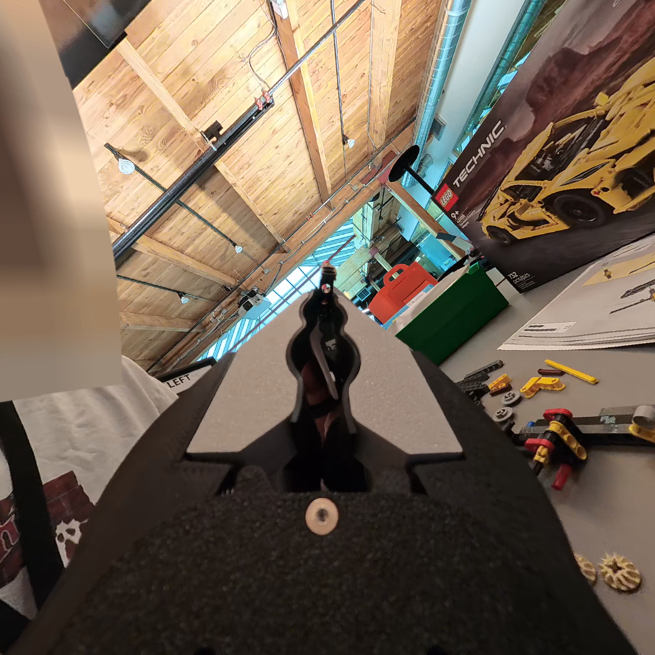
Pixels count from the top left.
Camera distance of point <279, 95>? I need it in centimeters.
Estimated at 304.5 cm.
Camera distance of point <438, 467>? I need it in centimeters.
Estimated at 6.1 cm.
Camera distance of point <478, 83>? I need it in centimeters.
Estimated at 400.6 cm.
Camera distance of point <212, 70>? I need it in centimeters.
Estimated at 241.9 cm.
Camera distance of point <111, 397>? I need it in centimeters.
Estimated at 30.9 cm.
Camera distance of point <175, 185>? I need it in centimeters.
Estimated at 257.2 cm.
